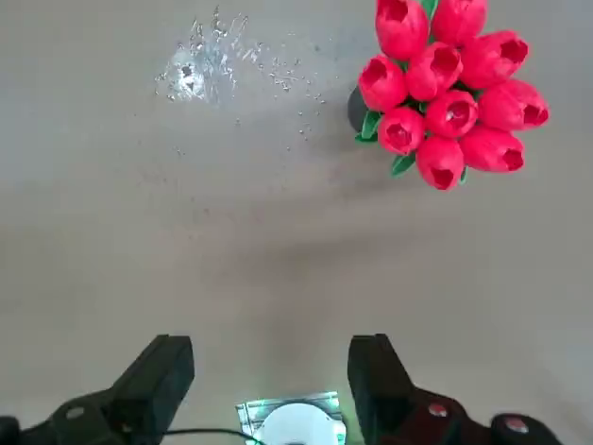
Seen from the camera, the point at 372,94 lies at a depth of 10 in.
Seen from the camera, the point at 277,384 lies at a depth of 27 in.
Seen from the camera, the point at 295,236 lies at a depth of 24 in.
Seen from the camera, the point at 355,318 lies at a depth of 26 in.
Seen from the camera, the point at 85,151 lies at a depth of 22 in.
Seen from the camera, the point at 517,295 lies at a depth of 25 in.
